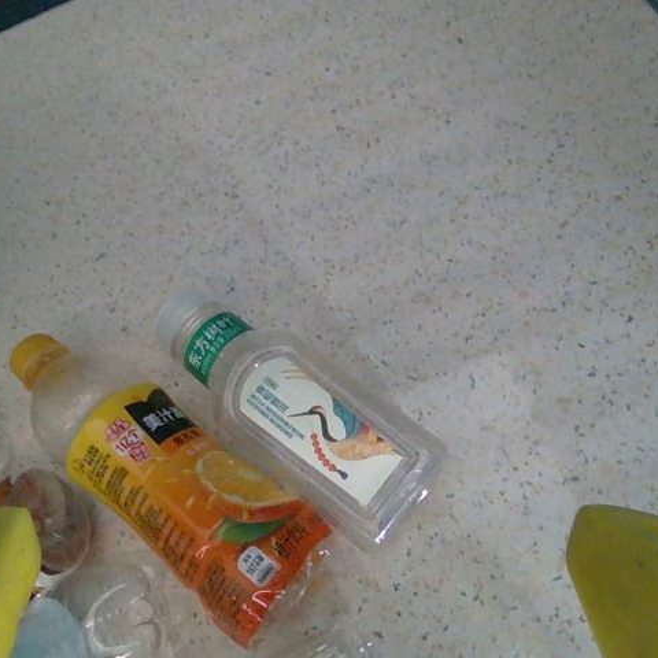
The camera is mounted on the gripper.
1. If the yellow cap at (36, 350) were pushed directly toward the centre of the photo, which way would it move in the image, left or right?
right
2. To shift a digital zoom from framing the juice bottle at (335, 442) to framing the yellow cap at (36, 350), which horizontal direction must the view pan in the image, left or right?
left
